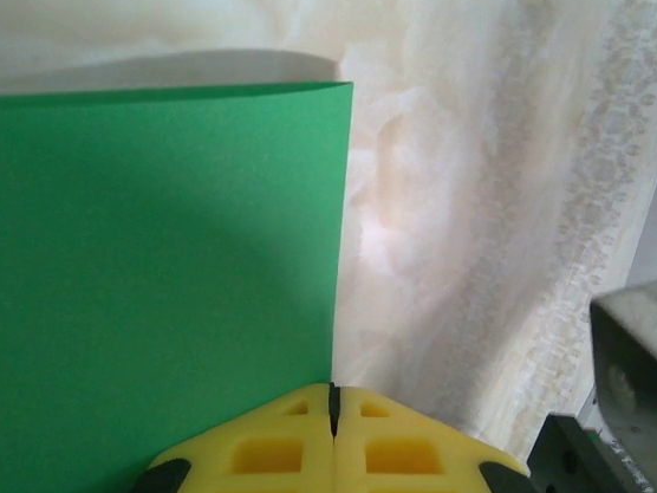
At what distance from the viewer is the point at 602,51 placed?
0.182 meters

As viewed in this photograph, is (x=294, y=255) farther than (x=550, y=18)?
No

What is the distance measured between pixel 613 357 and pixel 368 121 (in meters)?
0.076

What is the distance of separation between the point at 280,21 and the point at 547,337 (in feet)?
0.834

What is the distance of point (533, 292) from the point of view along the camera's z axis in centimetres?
20.7

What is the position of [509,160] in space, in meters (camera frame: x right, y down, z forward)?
(0.055, -0.026, 0.139)

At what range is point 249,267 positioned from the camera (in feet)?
0.238

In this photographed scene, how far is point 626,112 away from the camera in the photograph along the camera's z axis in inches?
10.01

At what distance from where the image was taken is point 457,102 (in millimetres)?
104

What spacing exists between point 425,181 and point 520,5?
5.4 centimetres

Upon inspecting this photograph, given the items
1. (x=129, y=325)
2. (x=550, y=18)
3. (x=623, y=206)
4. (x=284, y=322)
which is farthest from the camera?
(x=623, y=206)

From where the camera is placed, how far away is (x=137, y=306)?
0.061 metres

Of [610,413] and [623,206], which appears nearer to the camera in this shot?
[610,413]

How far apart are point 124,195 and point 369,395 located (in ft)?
0.181

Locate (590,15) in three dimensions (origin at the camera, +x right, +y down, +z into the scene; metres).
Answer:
(0.091, -0.080, 0.158)

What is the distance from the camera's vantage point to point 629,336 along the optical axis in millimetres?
94

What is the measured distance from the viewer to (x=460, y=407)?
172 millimetres

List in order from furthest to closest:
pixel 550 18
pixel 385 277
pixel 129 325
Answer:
pixel 550 18 > pixel 385 277 > pixel 129 325

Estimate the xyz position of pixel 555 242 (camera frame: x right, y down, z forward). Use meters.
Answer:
(0.104, -0.002, 0.212)

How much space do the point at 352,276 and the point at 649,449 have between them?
0.076 m

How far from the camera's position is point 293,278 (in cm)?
8.0

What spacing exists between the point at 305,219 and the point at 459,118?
5.1 centimetres
